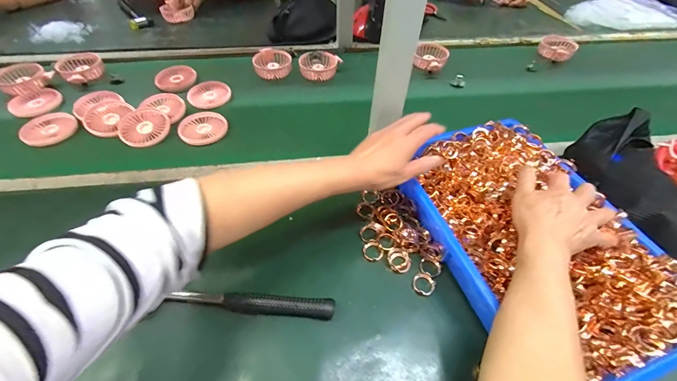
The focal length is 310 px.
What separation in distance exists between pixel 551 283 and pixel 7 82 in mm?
988

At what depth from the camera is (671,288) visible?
0.342 m

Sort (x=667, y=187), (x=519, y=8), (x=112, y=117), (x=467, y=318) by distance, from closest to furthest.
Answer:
(x=467, y=318) → (x=667, y=187) → (x=112, y=117) → (x=519, y=8)

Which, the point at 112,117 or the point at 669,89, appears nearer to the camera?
the point at 112,117

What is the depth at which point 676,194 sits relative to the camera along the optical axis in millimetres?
410

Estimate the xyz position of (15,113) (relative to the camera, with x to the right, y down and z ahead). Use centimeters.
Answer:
(-62.9, -14.9, 59.7)

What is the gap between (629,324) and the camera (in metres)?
0.329

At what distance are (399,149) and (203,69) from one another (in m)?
0.616

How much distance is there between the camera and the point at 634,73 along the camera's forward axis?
2.539 feet

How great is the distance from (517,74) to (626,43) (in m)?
0.396

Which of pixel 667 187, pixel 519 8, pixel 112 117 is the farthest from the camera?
pixel 519 8

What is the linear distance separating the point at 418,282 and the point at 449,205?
0.123m

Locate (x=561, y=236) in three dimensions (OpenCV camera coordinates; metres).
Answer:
(0.238, 0.049, 0.327)

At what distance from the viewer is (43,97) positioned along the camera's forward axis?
626 millimetres

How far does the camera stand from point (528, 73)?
762 millimetres

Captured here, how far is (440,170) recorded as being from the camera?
1.545 ft

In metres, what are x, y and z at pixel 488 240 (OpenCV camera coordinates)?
(0.207, 0.069, 0.423)

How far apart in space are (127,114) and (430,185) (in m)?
0.581

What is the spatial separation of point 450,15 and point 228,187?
1008mm

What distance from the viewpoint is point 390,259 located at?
422 millimetres

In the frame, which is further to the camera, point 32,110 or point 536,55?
point 536,55

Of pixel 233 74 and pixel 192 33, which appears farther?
pixel 192 33

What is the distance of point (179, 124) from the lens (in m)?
0.594
